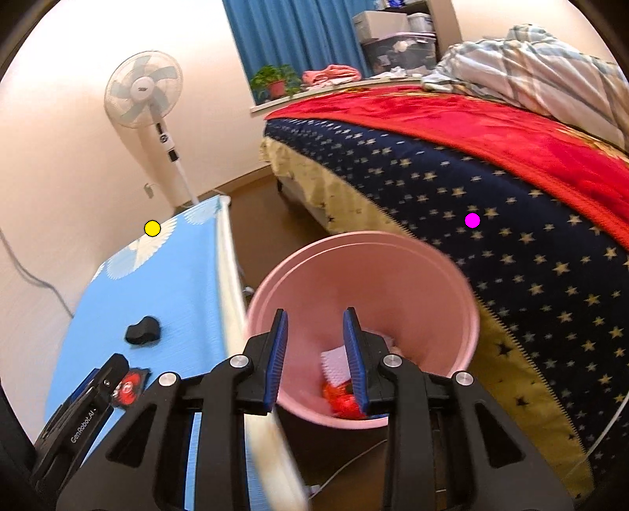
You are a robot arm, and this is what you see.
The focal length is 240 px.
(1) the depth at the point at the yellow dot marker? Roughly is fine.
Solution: Around 1037 mm
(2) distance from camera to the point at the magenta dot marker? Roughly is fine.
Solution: Around 192 mm
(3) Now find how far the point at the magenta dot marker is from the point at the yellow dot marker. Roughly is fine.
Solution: Around 1303 mm
